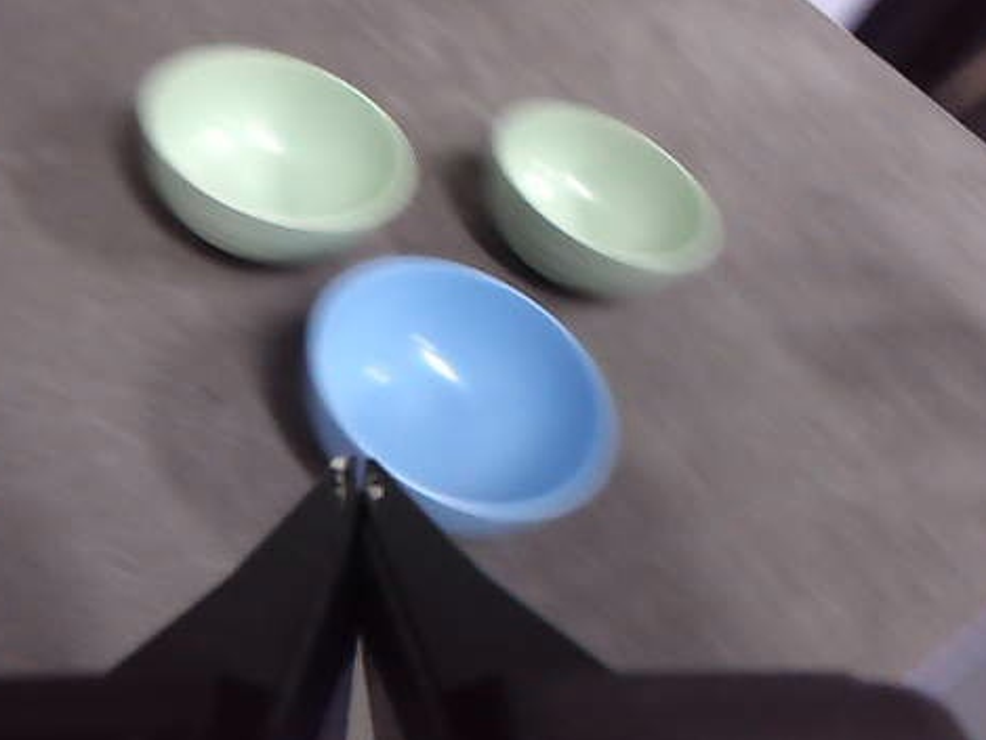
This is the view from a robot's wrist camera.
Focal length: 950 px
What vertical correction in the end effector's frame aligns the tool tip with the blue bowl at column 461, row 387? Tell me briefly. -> It's 131 mm down.
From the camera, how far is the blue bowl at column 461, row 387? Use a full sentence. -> The blue bowl at column 461, row 387 sits about 465 mm away.
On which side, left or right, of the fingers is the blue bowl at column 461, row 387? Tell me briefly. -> Right, judging by the image.
